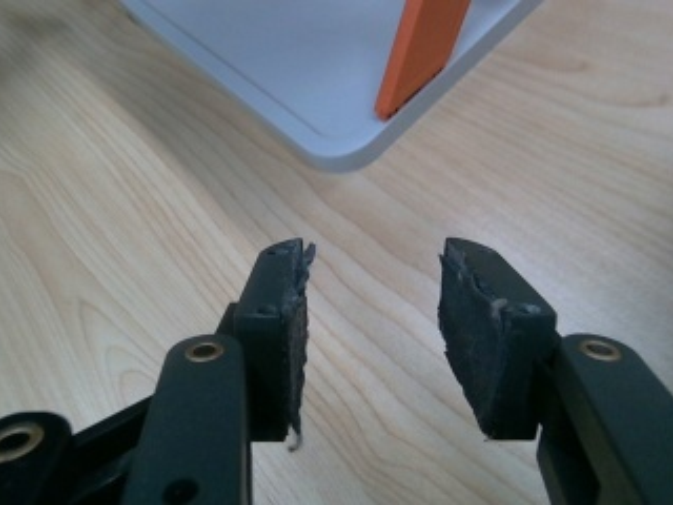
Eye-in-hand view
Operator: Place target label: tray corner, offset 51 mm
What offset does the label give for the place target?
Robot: The label gives an offset of 51 mm.
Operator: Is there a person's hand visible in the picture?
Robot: No, there isn't.
Operator: Quick one: depth of the orange post located at (x=423, y=47) in inches?
Robot: 6.8 inches.
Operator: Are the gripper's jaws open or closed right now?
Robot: The jaws are open, with a clear gap between them.
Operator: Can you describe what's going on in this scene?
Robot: A black two-jaw gripper with worn, frayed pads reaches in from the bottom of the view over a light wood-grain surface. Ahead of it, at the top, is the rounded corner of a pale grey tray-like object with an orange block-like piece on it.
